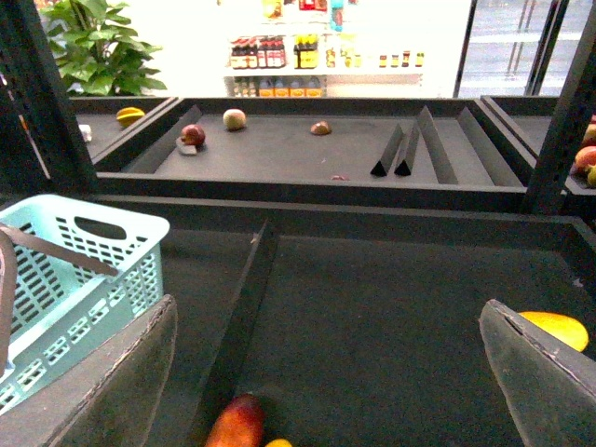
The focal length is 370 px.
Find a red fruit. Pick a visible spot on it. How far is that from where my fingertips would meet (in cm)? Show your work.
Where the fingertips would meet: at (327, 311), depth ≈ 10.0 cm
Red fruit: at (237, 421), depth ≈ 44.6 cm
Ahead = object depth - fingertip depth = 44.6 - 10.0 = 34.6 cm
Right of the fingertips ≈ -8.1 cm
Down from the fingertips ≈ 21.2 cm
Total distance = √(ahead² + right² + down²) = √(34.6² + (-8.1)² + 21.2²) = 41.4 cm
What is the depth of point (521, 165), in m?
0.984
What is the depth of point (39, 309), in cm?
62.5
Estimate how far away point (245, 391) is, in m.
0.528
